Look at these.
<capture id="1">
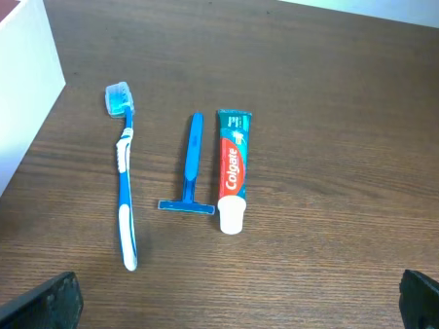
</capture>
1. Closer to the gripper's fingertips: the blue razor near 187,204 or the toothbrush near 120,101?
blue razor
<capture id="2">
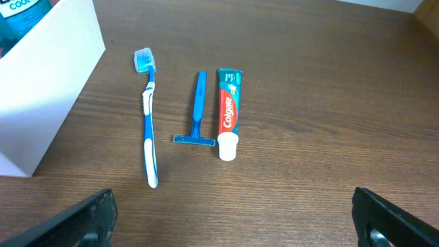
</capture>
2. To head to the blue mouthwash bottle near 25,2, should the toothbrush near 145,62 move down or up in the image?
up
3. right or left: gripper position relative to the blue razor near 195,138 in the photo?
right
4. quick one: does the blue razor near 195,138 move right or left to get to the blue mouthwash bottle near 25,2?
left
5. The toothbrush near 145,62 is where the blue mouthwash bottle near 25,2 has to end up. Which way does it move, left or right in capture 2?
right
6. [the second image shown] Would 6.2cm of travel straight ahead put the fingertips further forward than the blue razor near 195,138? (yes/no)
No.
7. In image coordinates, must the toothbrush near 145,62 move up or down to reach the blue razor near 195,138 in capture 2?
down
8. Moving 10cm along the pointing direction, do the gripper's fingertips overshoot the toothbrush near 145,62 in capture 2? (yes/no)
No.
